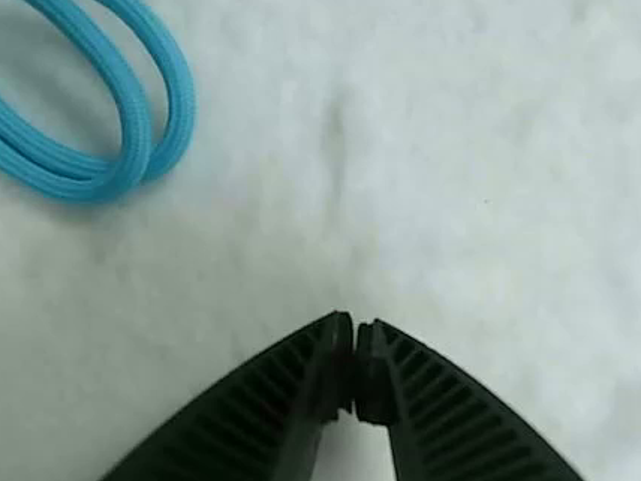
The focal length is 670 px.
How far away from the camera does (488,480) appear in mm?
90

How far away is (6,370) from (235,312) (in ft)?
0.17

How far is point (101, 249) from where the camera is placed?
0.523 feet

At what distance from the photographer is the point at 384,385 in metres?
0.12

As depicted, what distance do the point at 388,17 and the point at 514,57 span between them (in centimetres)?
3.2

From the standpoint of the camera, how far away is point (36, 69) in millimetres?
162

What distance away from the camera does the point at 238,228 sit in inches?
6.21

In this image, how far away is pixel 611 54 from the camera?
0.517ft

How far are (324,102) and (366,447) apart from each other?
8.0 cm

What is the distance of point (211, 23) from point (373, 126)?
4.5cm

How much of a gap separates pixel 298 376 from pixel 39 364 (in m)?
0.07

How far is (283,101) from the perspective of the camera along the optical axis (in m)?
0.16

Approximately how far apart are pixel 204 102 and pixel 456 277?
71 millimetres

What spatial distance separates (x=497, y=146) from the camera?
15.7cm

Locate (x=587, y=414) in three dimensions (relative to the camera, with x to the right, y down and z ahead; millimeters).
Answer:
(61, 40, 148)

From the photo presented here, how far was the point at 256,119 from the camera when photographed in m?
0.16

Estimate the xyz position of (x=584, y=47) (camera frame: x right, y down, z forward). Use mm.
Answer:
(64, -47, 158)

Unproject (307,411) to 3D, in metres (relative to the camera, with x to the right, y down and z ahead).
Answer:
(-0.002, 0.027, 0.109)
